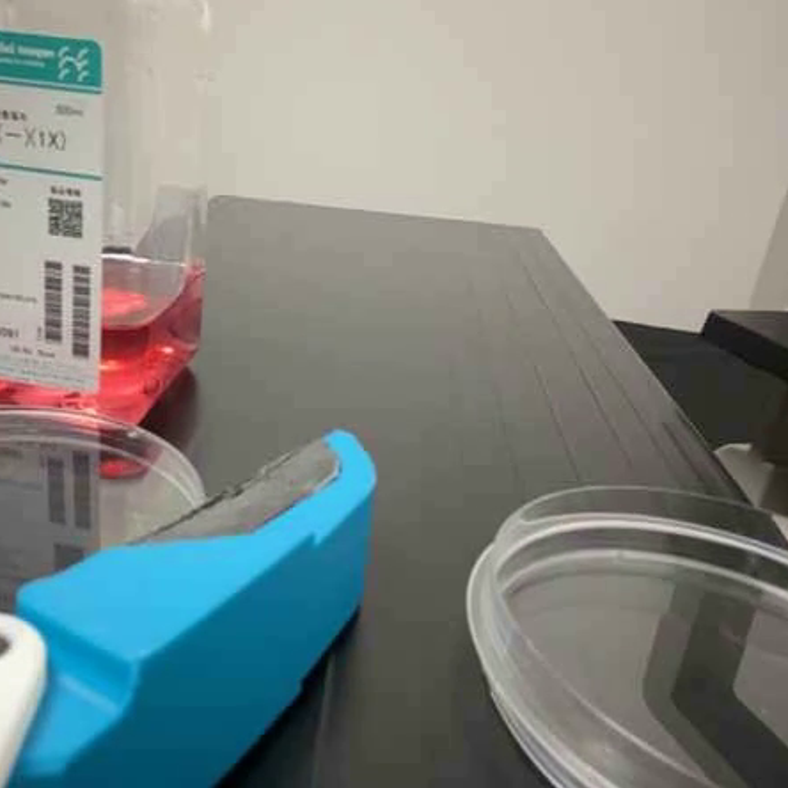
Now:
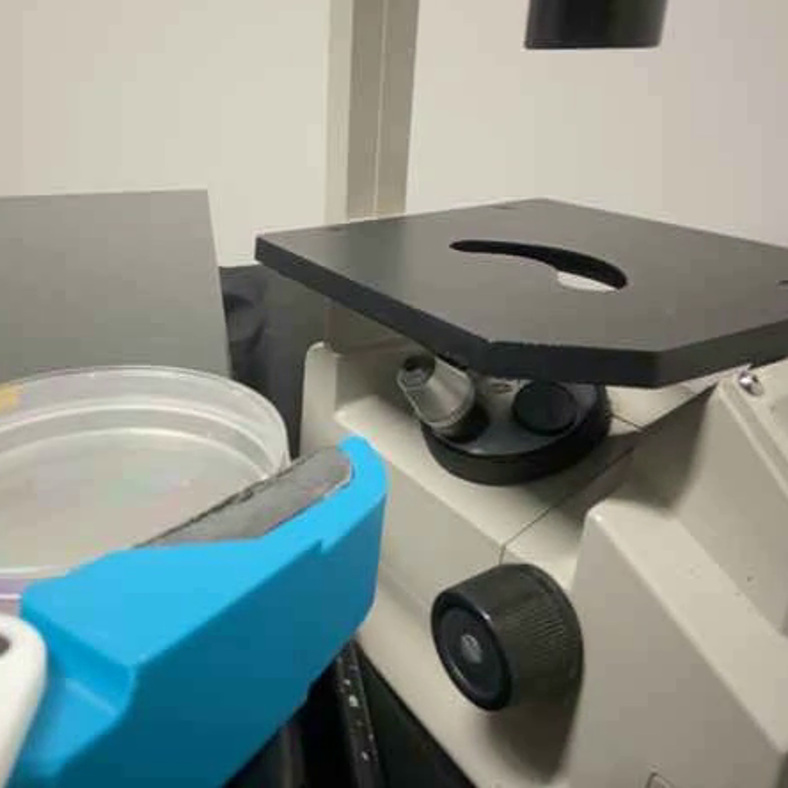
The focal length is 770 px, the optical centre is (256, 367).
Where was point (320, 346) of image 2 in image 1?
[743, 449]
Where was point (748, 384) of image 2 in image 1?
out of view
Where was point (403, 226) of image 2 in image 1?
out of view
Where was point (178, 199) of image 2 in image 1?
[517, 235]
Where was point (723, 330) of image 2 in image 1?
out of view
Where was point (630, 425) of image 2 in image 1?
out of view
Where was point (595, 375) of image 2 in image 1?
out of view
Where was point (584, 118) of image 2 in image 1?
out of view
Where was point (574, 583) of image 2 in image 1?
out of view
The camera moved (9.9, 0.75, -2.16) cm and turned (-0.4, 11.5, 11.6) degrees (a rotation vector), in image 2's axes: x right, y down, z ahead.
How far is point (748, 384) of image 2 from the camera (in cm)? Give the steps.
Same point in image 1: out of view, so can't triangulate
Depth by eye ≈ 21.3 cm
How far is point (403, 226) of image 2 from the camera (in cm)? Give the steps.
Same point in image 1: out of view, so can't triangulate
Depth by eye ≈ 34.7 cm
